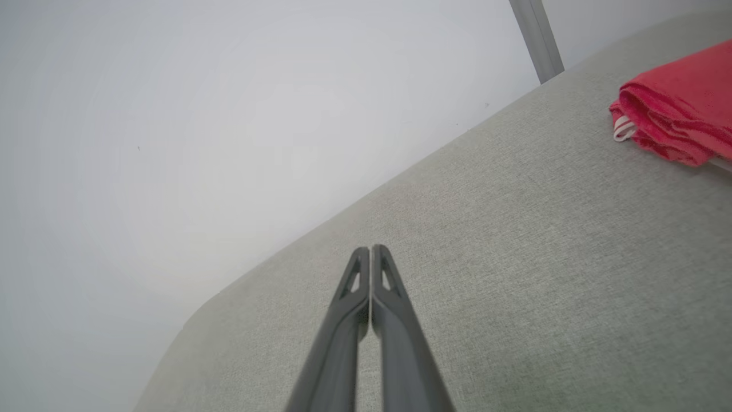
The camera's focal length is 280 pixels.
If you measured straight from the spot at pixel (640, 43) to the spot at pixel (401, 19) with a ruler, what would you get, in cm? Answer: Around 35.4 centimetres
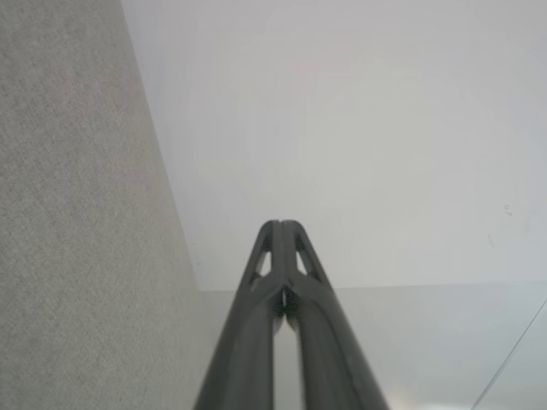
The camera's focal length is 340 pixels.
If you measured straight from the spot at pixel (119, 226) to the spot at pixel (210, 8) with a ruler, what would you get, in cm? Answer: Around 36.4 centimetres
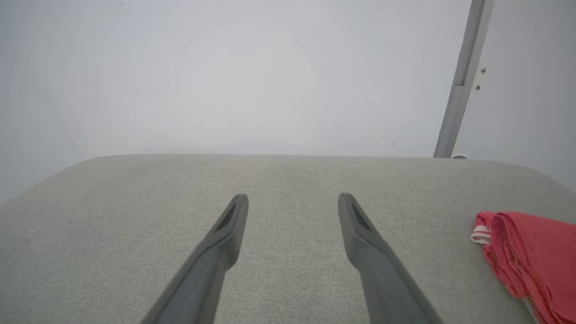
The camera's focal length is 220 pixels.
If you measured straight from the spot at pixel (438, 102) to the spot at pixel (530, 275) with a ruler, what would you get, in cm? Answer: Around 47.2 centimetres
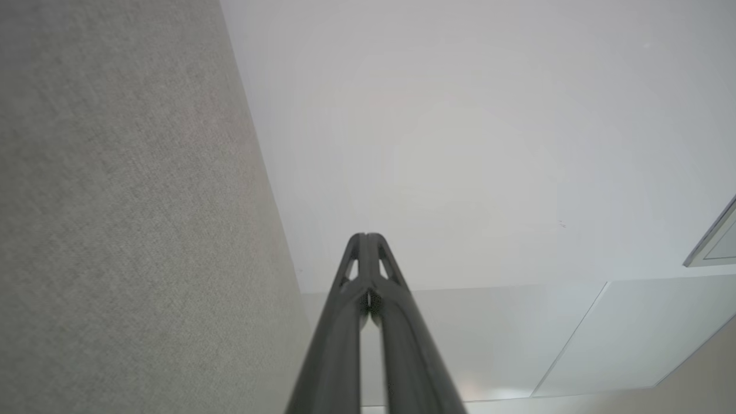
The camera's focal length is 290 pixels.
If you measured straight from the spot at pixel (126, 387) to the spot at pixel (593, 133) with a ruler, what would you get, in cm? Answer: Around 69.8 centimetres
